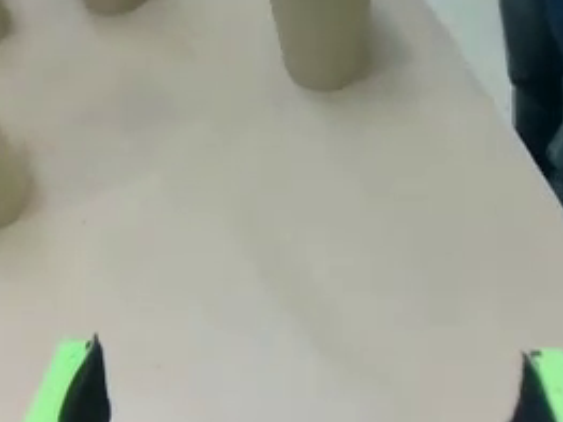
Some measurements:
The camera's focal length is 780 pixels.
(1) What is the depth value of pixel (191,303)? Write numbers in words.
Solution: fifty-three centimetres
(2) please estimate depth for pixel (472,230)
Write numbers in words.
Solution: fifty-four centimetres
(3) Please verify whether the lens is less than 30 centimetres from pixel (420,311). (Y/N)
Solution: N
